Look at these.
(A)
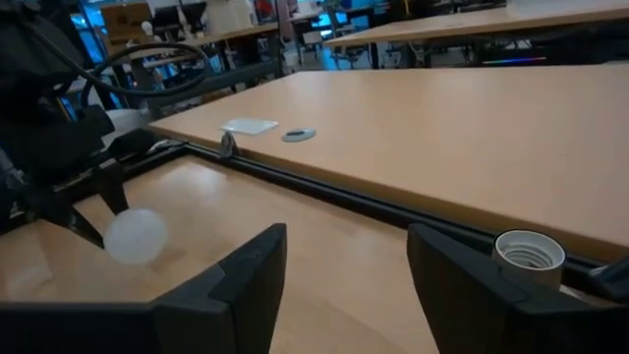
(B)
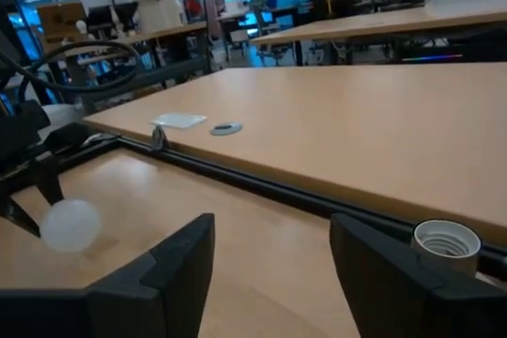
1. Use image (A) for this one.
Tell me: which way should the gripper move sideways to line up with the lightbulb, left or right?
Left.
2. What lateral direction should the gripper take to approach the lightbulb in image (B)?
Left.
